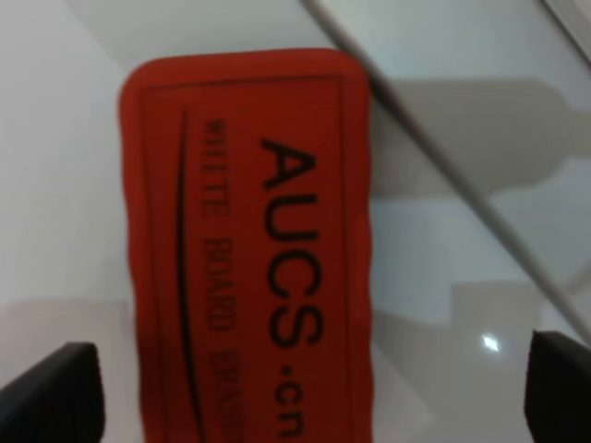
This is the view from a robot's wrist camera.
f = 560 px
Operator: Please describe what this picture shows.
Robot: The picture shows a red whiteboard eraser with black lettering on a pale, glossy tiled surface, with dark rounded tips visible at the lower left and lower right edges.
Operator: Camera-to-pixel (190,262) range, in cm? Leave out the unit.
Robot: 13.3
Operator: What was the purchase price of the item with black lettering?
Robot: The price cannot be determined from this photo.
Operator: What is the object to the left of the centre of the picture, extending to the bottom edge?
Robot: It is a red whiteboard eraser.
